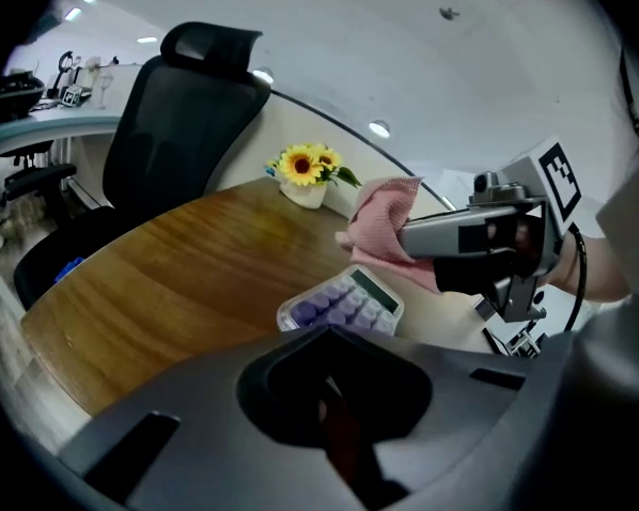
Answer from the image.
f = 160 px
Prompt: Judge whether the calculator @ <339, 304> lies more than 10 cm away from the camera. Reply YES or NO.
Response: YES.

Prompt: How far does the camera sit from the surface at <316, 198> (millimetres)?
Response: 425 mm.

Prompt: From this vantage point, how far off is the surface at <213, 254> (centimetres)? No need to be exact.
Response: About 15 cm.

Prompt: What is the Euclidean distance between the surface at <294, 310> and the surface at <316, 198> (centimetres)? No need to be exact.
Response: Somewhere around 36 cm.

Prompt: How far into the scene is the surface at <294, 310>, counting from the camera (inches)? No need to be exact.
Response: I'd say 5 in.

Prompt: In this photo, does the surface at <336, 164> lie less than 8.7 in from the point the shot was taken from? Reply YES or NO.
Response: NO.

